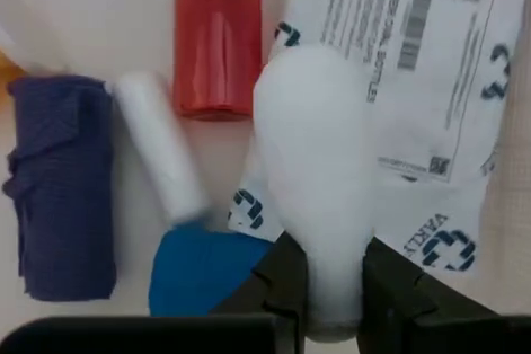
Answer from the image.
> check: width of the white cylinder at (152, 122) < 61mm? Yes or no?
yes
> Give me the depth of the white cylinder at (152, 122). Use millimetres.
approximately 187mm
> How long is the white cylinder at (152, 122) at its longest point in millimetres?
approximately 82mm
> Along whichever side is longest, how long is the dark blue bandage roll at (56, 188) in millimetres?
approximately 101mm
> What's the depth of the red bottle at (217, 43) in this frame in millimetres?
approximately 166mm
